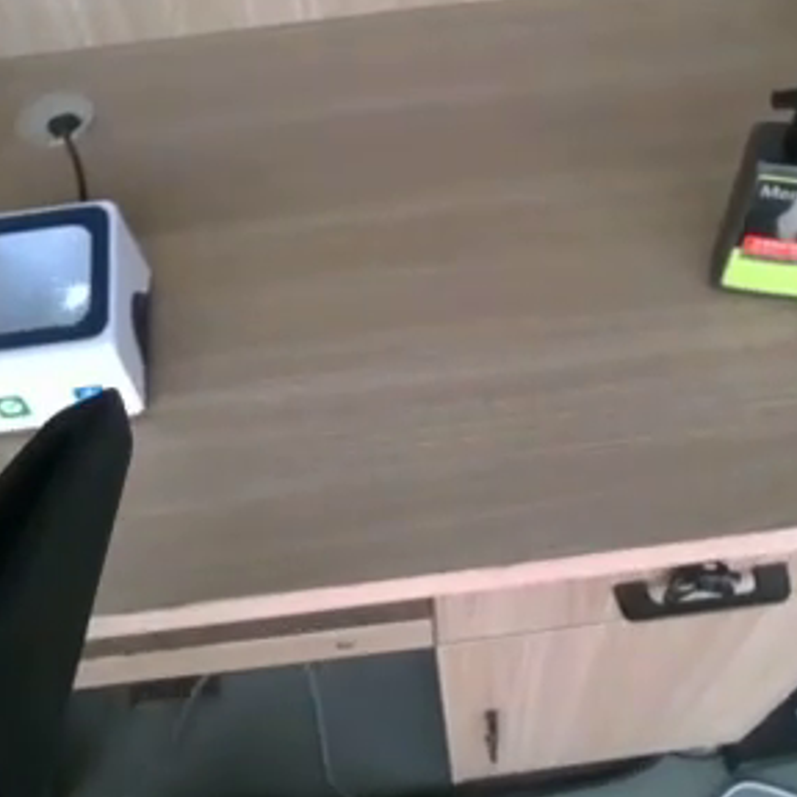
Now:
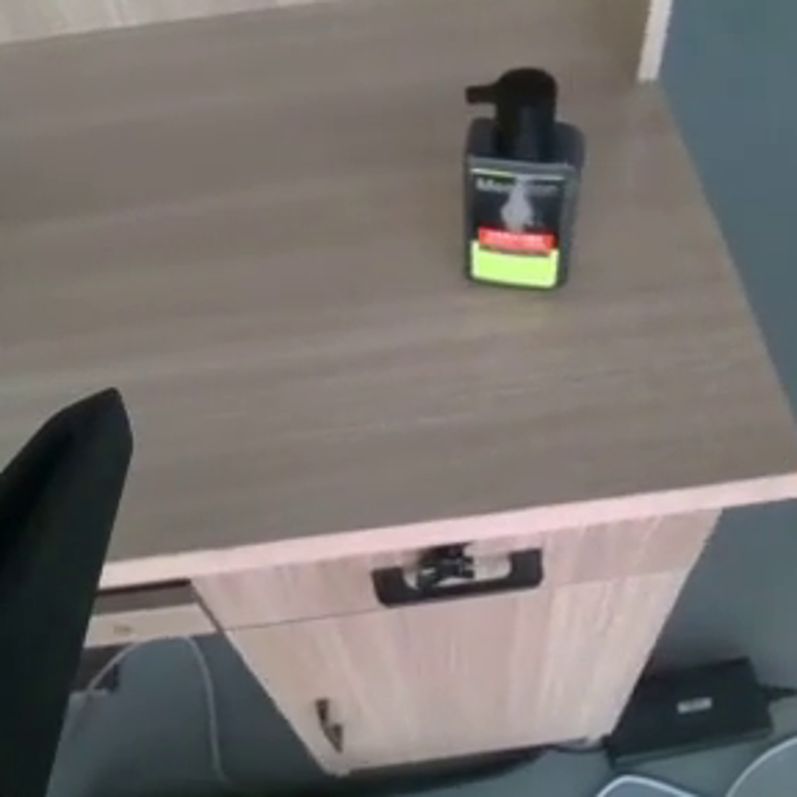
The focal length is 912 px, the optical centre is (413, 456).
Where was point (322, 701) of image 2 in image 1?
[492, 711]
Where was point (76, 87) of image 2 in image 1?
[265, 82]
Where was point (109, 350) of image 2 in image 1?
[346, 356]
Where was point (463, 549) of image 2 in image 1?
[723, 565]
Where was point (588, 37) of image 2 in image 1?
[793, 38]
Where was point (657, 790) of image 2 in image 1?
[777, 796]
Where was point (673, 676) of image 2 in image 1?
hidden
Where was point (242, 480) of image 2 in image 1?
[512, 494]
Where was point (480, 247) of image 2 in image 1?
[741, 255]
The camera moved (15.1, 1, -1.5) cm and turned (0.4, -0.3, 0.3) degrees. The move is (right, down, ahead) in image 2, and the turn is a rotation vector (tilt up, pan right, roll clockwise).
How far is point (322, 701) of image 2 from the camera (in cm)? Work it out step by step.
Same point in image 1: (492, 711)
Lens distortion: small
Corrected for the turn = (492, 711) rotated by (-0.4, 0.3, -0.3) degrees = (498, 718)
Shift in x = 498 - 322 = 176 px
Pixels from centre = 498 - 413 = 85 px
Depth = (focal length * move right - pixels from centre * move ahead) / shift = (912 * 15.1 - 85 * (-1.5)) / 176 = (13771.2 - (-127.5)) / 176 = 13898.7 / 176 = 79.0 cm
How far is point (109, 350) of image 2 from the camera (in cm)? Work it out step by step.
Same point in image 1: (346, 356)
Lens distortion: small
Corrected for the turn = (346, 356) rotated by (-0.4, 0.3, -0.3) degrees = (350, 363)
Shift in x = 350 - 109 = 241 px
Pixels from centre = 350 - 413 = -63 px
Depth = (focal length * move right - pixels from centre * move ahead) / shift = (912 * 15.1 - (-63) * (-1.5)) / 241 = (13771.2 - 94.5) / 241 = 13676.7 / 241 = 56.7 cm
